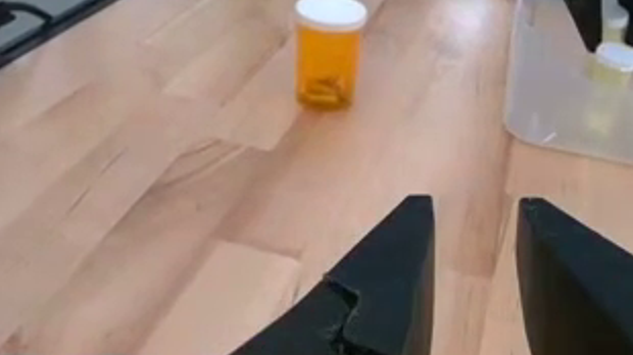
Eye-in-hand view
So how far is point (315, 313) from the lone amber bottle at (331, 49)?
0.355 meters
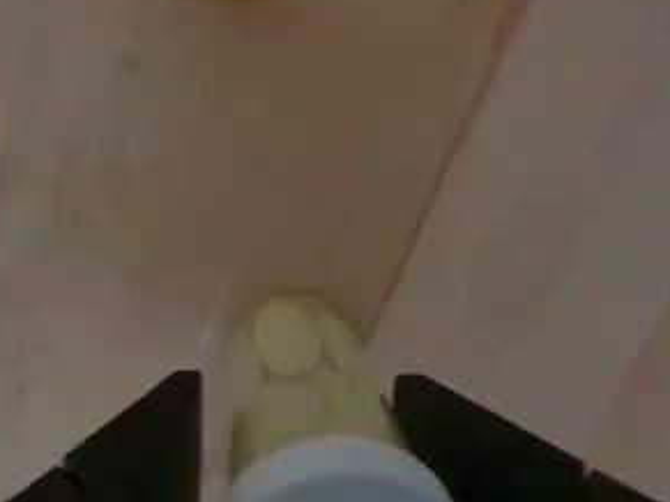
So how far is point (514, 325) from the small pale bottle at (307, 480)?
0.086 meters
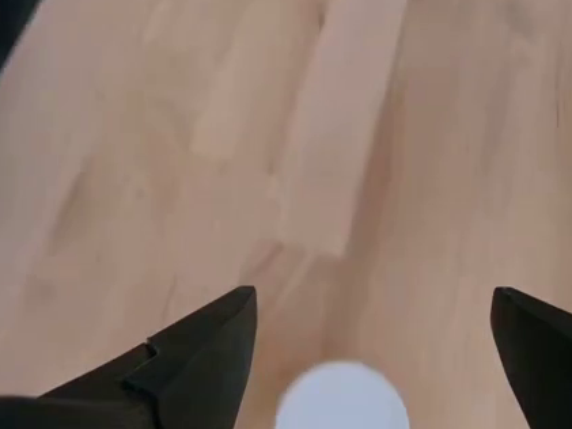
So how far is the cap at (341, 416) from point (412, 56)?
0.209 meters
